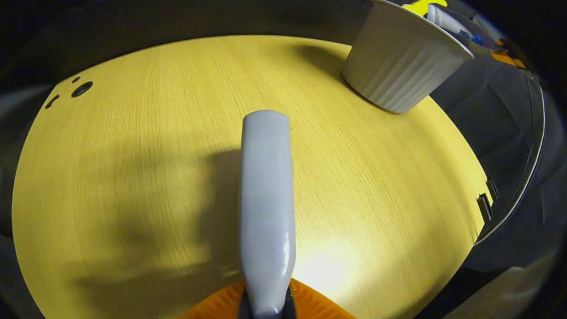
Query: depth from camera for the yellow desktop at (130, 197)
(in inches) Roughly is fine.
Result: 7 in
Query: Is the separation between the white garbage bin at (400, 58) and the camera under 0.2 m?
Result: No
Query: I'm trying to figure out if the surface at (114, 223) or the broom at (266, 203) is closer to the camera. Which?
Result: The broom at (266, 203)
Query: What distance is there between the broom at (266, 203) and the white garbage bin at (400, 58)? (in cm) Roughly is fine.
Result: 37 cm
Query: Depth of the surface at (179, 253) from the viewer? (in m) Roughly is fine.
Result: 0.17 m
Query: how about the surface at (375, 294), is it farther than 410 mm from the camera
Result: No
